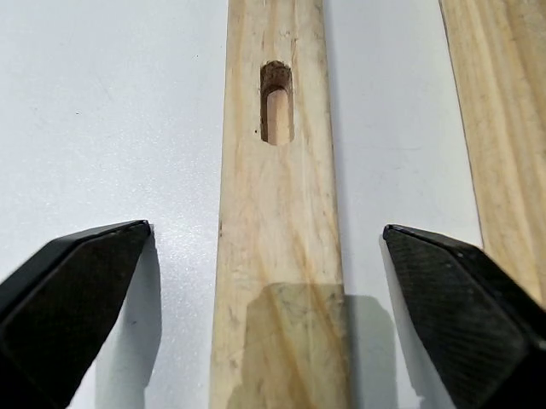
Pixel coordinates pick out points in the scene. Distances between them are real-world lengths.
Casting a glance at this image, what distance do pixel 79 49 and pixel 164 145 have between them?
2.58 inches

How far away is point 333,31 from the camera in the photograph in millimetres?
128

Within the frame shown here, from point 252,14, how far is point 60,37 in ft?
0.312

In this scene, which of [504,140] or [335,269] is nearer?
[335,269]

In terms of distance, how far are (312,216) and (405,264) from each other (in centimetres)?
3.1

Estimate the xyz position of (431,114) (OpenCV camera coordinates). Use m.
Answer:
(0.073, -0.049, 0.121)

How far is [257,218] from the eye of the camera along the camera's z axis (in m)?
0.077

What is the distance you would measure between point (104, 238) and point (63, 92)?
8.7cm

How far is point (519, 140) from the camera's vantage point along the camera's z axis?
4.17 inches

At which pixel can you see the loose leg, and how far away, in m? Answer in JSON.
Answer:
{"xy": [277, 221], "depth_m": 0.077}

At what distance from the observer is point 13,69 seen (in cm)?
11.5

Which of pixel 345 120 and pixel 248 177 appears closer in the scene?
pixel 248 177

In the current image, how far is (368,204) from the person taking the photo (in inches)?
4.25

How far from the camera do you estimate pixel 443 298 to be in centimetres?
6.5

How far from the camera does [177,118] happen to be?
0.113 metres

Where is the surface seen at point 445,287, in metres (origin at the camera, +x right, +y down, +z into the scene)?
(0.042, 0.017, 0.064)

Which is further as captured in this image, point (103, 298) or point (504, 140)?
point (504, 140)

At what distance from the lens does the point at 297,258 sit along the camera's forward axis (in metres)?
0.074
